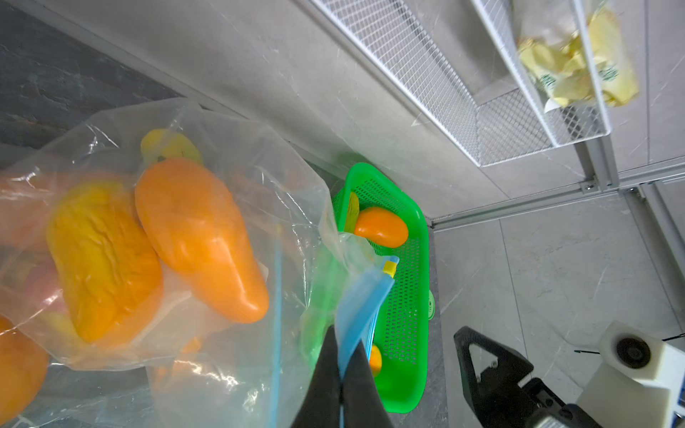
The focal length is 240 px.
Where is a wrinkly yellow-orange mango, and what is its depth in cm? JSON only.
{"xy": [105, 259], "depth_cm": 13.8}
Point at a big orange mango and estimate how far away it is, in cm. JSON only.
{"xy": [189, 213], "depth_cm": 15.2}
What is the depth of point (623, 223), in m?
0.536
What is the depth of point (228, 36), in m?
0.326
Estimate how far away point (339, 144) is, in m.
0.508
